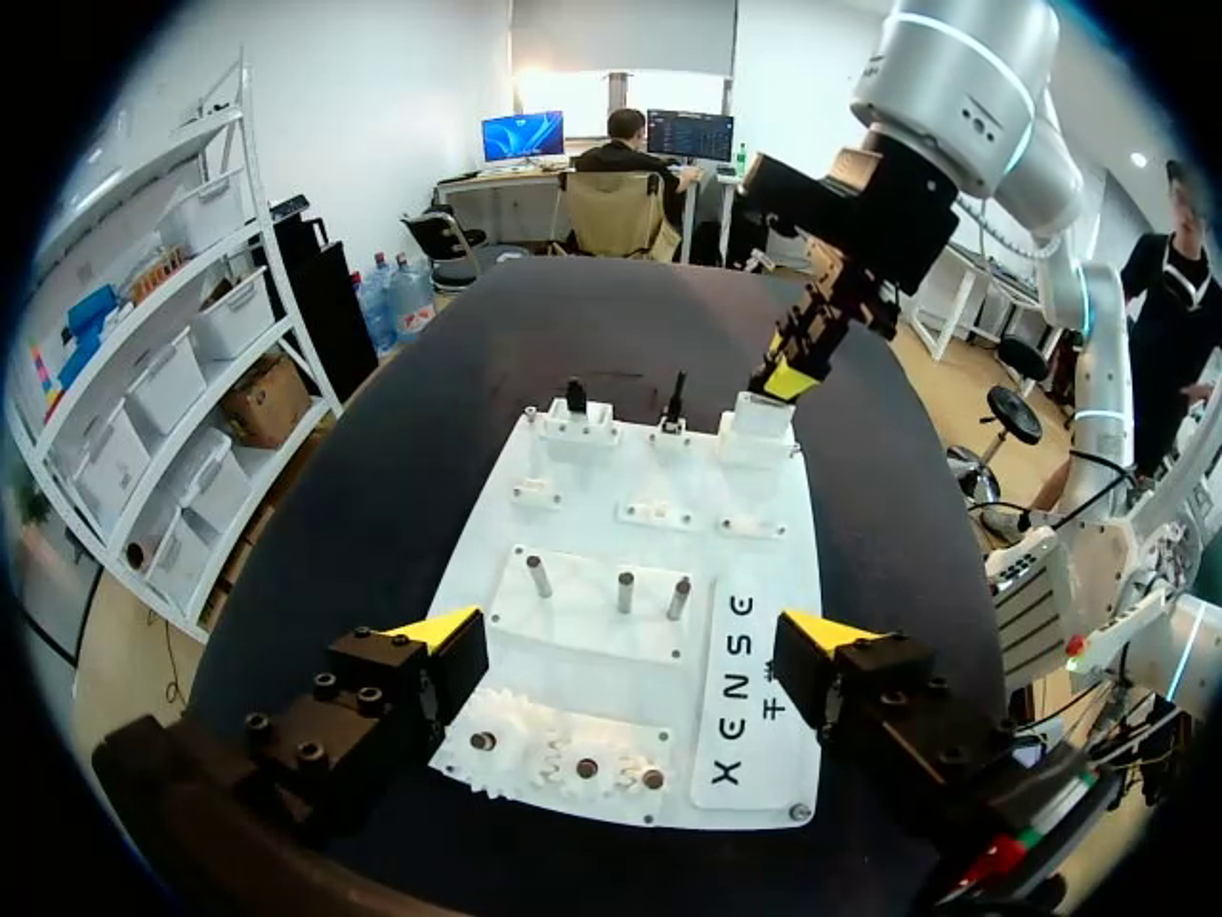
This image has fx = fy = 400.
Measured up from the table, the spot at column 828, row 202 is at twenty-two centimetres.
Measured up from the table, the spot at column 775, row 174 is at twenty-three centimetres.
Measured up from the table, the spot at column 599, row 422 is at two centimetres.
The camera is twenty-four centimetres above the table.
